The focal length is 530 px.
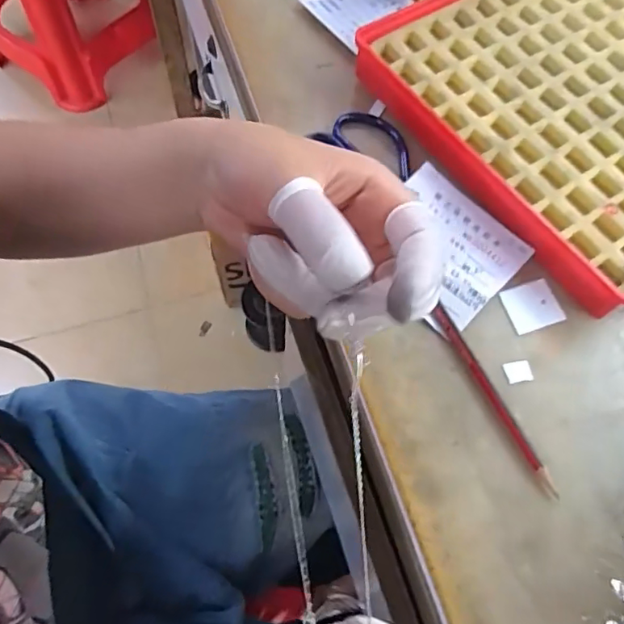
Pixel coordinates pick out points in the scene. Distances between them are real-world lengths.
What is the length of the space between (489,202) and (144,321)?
2.934ft

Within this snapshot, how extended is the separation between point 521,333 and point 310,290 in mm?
187

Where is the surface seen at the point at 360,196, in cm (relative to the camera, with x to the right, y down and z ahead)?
(1.9, -4.5, 20.9)

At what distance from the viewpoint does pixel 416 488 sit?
0.954 ft

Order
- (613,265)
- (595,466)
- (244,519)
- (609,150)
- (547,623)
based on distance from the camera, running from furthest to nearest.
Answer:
1. (244,519)
2. (609,150)
3. (613,265)
4. (595,466)
5. (547,623)

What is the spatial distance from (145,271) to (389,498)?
0.915 meters

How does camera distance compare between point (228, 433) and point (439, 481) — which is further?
point (228, 433)

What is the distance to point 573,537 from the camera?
0.279 metres

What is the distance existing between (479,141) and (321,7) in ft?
0.631

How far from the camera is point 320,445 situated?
49.5 centimetres

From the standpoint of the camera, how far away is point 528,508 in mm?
286

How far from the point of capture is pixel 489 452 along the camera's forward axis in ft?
0.980

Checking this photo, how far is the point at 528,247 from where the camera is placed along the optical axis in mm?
349

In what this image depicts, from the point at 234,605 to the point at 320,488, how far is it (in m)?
0.116

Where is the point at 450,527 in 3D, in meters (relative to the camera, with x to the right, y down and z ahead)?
(0.073, 0.114, 0.282)

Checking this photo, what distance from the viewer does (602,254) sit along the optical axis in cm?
33.3

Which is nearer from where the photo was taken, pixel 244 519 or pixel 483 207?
pixel 483 207

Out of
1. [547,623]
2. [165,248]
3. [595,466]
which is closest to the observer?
[547,623]

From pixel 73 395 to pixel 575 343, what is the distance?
40.9 cm

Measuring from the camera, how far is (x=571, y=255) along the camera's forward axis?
12.92 inches

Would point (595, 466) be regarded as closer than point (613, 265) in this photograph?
Yes

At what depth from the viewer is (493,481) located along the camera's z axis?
0.958 ft

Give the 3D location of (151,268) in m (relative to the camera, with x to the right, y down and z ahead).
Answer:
(-0.329, -0.089, 1.095)
